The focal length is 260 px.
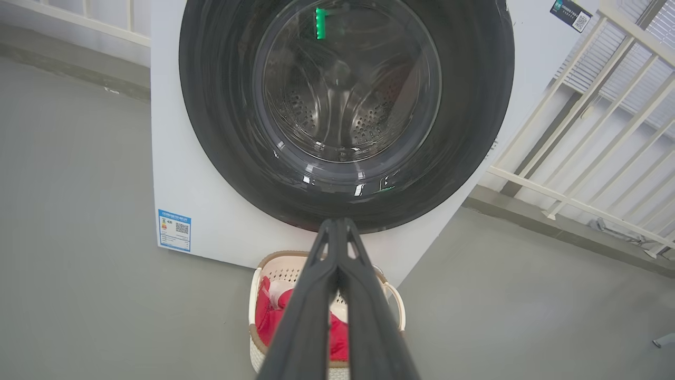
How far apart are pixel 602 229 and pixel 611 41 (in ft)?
4.177

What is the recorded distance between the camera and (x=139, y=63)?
3.693 ft

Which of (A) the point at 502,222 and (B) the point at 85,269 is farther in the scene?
(A) the point at 502,222

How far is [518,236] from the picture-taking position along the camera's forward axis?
4.895ft

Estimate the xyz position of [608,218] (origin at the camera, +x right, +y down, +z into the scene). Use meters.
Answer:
(1.821, 0.097, 1.665)

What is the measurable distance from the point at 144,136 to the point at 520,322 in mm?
1475

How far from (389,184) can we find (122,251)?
577mm

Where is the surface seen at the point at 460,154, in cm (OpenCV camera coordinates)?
(21.4, -8.5, 45.1)

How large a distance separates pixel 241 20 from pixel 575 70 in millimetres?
1621

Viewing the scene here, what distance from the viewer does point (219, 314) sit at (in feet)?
1.714

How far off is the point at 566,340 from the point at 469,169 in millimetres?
993

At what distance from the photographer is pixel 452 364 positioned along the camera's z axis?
2.193ft

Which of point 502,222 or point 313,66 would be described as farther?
point 502,222

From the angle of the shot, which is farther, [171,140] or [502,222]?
[502,222]

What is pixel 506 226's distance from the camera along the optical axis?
5.066 ft

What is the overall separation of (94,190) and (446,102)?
0.817 m

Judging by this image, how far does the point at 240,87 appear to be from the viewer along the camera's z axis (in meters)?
0.403

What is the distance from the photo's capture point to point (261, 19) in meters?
0.359

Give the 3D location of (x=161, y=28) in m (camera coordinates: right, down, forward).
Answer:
(-0.248, -0.245, 0.346)

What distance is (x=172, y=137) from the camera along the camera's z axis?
1.445 ft

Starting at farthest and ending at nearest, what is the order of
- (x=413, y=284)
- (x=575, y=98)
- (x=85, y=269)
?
(x=575, y=98) → (x=413, y=284) → (x=85, y=269)

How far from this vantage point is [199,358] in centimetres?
45.0

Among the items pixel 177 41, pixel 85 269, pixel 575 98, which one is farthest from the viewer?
pixel 575 98
